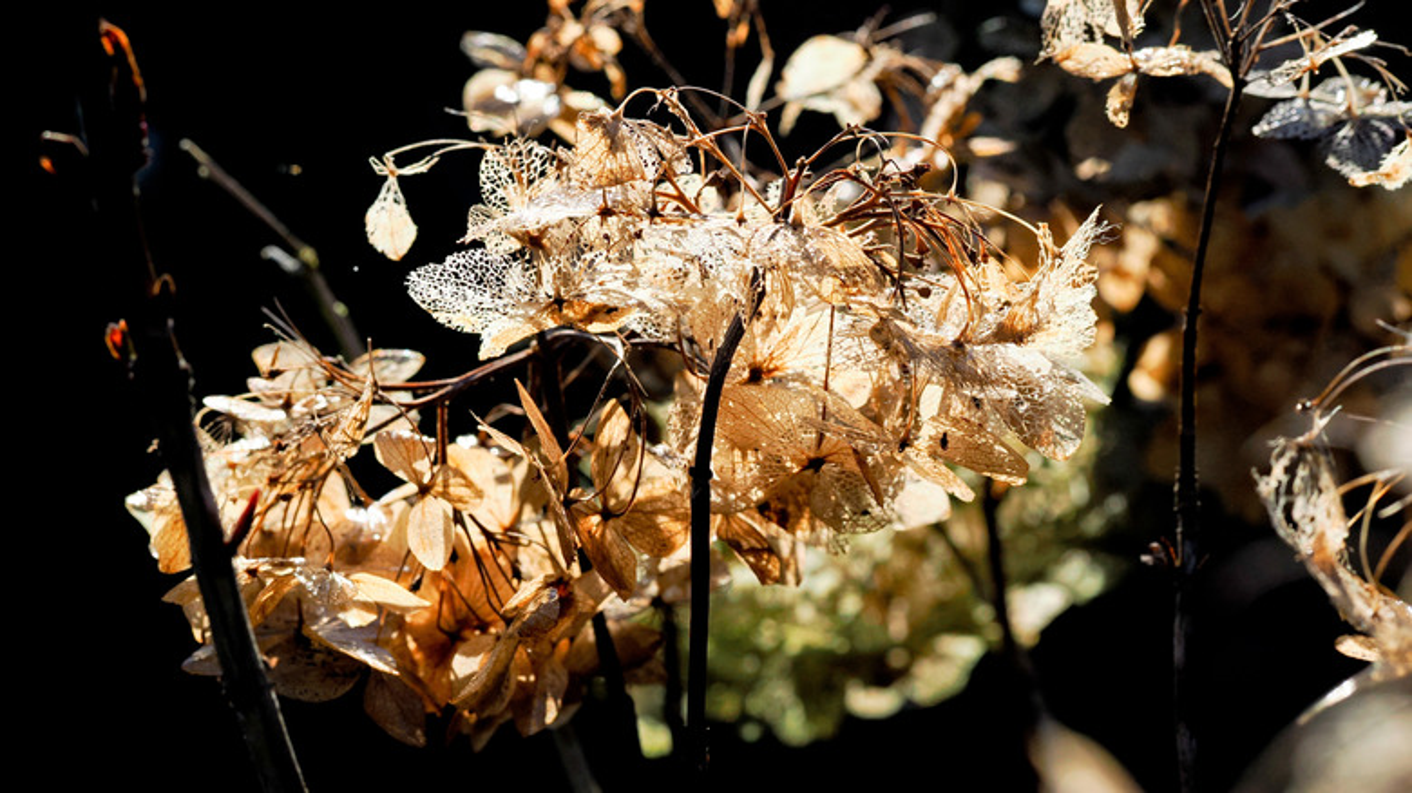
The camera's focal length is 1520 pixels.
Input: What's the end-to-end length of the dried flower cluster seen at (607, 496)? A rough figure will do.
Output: About 20 cm
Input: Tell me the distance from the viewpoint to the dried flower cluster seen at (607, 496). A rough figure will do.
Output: About 30 cm
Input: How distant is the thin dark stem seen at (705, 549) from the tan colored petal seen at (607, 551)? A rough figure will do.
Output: About 3 cm
